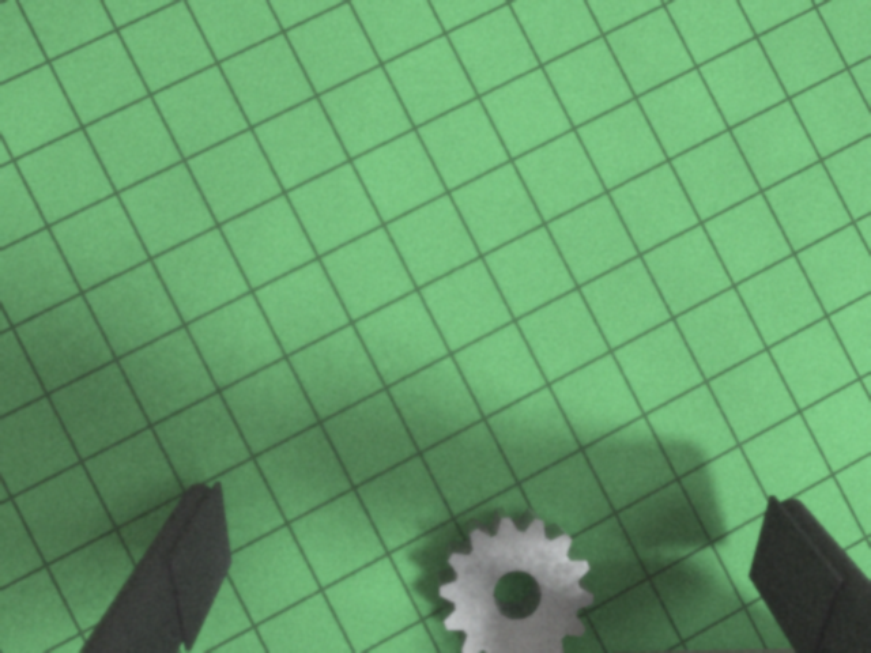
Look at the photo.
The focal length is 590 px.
State the distance between the gripper fingertips and the gear at (x=528, y=614).
Answer:
Around 1.8 centimeters.
is pixel (x=34, y=403) left of the jaws
Answer:
Yes.
How much farther forward along the tool axis is pixel (x=731, y=237) than the fingertips?
Answer:
Around 3.3 centimeters.
In the approach direction, what's the distance between the fingertips and pixel (x=713, y=21)?
Answer:
Around 5.1 centimeters.
What is the forward (approach-axis) distance from the jaw tips to pixel (x=34, y=403)?
Answer:
Around 1.0 centimeters.
Sideways move to line up with pixel (x=713, y=21), please.
Answer:
4.8 centimeters right.
